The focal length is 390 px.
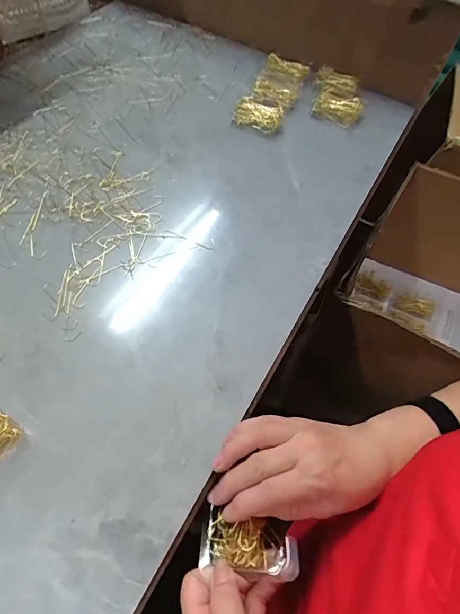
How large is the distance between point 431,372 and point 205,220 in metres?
0.35

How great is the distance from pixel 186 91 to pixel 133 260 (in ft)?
1.13

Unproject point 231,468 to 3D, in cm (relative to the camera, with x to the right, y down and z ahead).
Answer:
(0.1, 13.1, 31.9)

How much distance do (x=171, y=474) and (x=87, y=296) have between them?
0.20 m

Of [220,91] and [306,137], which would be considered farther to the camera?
[220,91]

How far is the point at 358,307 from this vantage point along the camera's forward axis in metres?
0.51

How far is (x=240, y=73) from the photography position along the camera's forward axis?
63.7cm

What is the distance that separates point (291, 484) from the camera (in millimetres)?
292

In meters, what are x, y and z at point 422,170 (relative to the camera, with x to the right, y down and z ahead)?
(0.323, -0.228, 0.661)

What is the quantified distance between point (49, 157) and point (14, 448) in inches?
14.56

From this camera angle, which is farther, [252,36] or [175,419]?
[252,36]

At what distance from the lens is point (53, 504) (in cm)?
30.6

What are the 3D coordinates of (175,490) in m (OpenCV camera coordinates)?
(-0.044, 0.147, 0.316)

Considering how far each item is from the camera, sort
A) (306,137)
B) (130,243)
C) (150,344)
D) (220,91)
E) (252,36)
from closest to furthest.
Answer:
(150,344), (130,243), (306,137), (220,91), (252,36)

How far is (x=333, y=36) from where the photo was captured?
1.996ft

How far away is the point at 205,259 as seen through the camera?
0.44 m

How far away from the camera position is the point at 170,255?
437 millimetres

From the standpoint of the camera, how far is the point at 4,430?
0.32 m

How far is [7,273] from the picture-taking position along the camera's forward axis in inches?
16.35

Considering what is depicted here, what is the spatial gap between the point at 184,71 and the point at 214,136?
0.582ft

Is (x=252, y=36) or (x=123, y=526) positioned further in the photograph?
(x=252, y=36)

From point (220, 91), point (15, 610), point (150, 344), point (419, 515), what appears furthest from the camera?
point (220, 91)

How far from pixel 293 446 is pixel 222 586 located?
0.11 m
